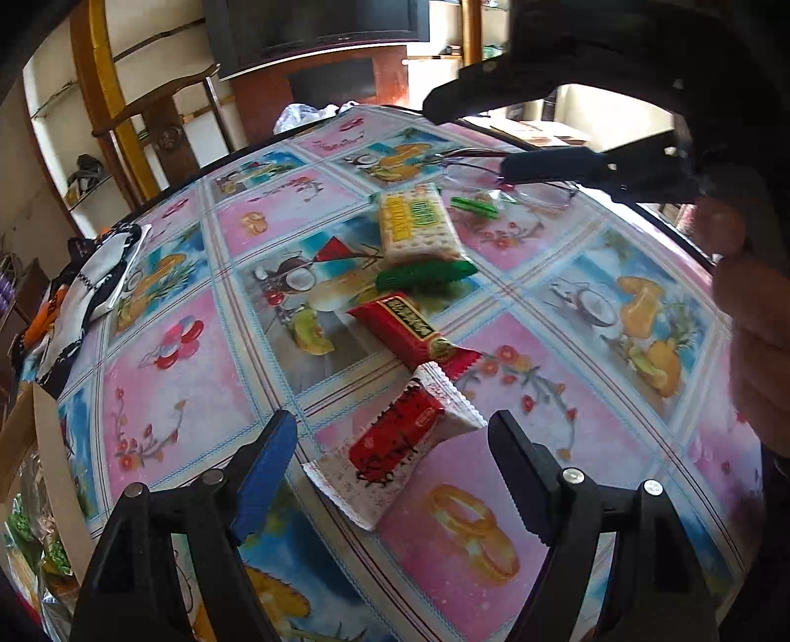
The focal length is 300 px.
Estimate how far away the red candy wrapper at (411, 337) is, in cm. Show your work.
Actual size ~ 2.3 cm
Opposite edges: (397, 356), (425, 319)
Apparent size = sqrt((425 - 397)**2 + (356 - 319)**2) = 46 px
Depth = focal length * actual size / apparent size = 300 * 2.3 / 46 = 15.0 cm
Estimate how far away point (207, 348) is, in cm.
16.8
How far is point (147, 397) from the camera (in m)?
0.149
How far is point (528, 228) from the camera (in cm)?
21.6
